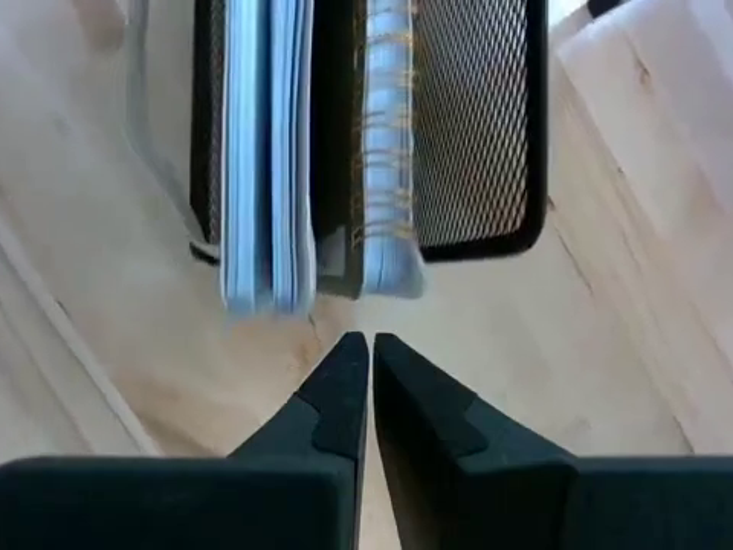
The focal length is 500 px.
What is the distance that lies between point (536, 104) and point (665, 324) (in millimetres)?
225

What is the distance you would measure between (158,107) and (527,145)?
17.3 cm

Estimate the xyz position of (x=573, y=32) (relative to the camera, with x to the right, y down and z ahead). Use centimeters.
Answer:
(11.2, -13.2, 27.7)

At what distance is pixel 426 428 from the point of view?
2.63 inches

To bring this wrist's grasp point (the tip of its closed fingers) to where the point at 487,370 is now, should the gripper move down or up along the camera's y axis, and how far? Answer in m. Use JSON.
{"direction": "down", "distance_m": 0.030}

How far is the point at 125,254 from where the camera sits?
216 millimetres

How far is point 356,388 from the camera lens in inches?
3.07

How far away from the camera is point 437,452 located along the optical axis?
63mm

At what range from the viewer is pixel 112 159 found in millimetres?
215

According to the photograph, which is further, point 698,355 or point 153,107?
point 698,355

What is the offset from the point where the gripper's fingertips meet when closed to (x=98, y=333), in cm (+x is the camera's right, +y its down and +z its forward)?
(-12.2, 0.7, 10.3)

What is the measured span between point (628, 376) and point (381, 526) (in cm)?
15.7

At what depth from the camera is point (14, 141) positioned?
20.4cm

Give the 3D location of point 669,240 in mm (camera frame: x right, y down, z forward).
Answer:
(170, -19, 290)

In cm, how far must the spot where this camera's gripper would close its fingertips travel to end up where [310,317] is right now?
13.1

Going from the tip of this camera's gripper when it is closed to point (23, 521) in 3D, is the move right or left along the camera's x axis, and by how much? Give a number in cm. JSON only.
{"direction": "left", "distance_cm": 2.8}

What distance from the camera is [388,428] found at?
87mm

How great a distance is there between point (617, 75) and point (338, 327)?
209mm

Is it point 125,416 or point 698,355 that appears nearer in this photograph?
point 125,416

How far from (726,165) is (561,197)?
11.1cm

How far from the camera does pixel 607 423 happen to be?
0.278 metres

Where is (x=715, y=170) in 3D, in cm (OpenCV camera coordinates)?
(20.1, -6.1, 29.9)

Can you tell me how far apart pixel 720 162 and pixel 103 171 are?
0.334m

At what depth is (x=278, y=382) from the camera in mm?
233

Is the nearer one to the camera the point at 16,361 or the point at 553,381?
the point at 16,361
